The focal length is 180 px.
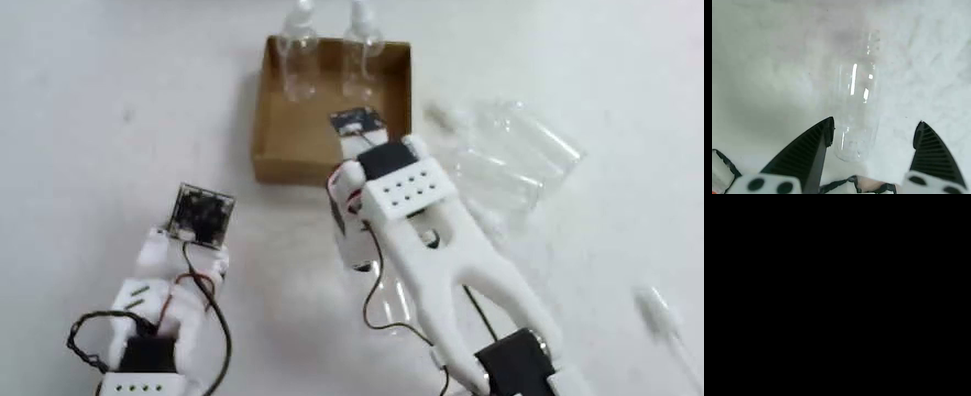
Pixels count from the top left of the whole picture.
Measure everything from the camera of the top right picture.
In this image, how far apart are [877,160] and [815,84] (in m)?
0.12

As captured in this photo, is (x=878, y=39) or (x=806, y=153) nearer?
(x=806, y=153)

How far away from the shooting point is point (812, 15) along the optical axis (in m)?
0.14

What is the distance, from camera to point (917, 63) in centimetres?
15.5

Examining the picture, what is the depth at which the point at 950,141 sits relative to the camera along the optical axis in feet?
0.66

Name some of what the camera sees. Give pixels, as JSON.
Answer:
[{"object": "clear bottle", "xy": [856, 109]}]

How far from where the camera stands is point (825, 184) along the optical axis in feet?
0.79

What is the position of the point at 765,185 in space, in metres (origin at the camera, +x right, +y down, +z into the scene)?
(-0.031, 0.034, 0.070)

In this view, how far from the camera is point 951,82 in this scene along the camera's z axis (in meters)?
0.16

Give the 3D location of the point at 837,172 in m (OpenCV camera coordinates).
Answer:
(-0.009, 0.095, 0.230)

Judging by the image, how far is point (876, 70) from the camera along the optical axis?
0.16 meters

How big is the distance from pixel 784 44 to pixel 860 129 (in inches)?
4.38

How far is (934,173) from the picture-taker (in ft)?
0.26

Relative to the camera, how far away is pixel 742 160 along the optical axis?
0.22 m

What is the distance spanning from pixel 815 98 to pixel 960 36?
13.2 centimetres

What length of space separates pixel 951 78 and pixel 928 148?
0.09m

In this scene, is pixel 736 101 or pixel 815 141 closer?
pixel 815 141
